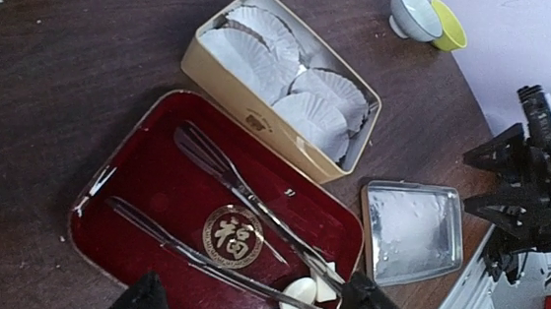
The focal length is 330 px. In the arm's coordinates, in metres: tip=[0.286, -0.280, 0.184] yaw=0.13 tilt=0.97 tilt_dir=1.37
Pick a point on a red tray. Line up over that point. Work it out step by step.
Red tray: at (154, 177)
Spot straight below the gripper: (158, 276)
Offset right in the image ≈ -0.011 m
Offset up in the image ≈ 0.080 m
Image right, in the arm's axes = (cos(yaw), sin(yaw)) = (cos(0.13), sin(0.13)) = (0.992, 0.130)
Image up, in the arm's axes = (-sin(yaw), cos(yaw)) = (-0.130, 0.992)
Move = offset right × image right + offset up × image up = -0.011 × (0.992, 0.130) + 0.080 × (-0.130, 0.992) = (-0.021, 0.078) m
New position = tip + move = (0.286, -0.280) + (-0.021, 0.078) = (0.265, -0.202) m
Distance to move = √((-0.021)² + 0.078²) = 0.081 m
Lined up already (within 0.02 m)? 0.081 ≥ 0.02, so no
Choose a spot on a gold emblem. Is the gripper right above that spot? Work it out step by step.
Gold emblem: at (233, 230)
Spot straight below the gripper: (158, 276)
Offset right in the image ≈ 0.060 m
Offset up in the image ≈ 0.044 m
Image right, in the arm's axes = (cos(yaw), sin(yaw)) = (cos(0.13), sin(0.13)) = (0.992, 0.130)
Image up, in the arm's axes = (-sin(yaw), cos(yaw)) = (-0.130, 0.992)
Move = offset right × image right + offset up × image up = 0.060 × (0.992, 0.130) + 0.044 × (-0.130, 0.992) = (0.054, 0.051) m
New position = tip + move = (0.286, -0.280) + (0.054, 0.051) = (0.340, -0.229) m
Distance to move = √(0.054² + 0.051²) = 0.074 m
Lined up (within 0.02 m)? 0.074 ≥ 0.02, so no
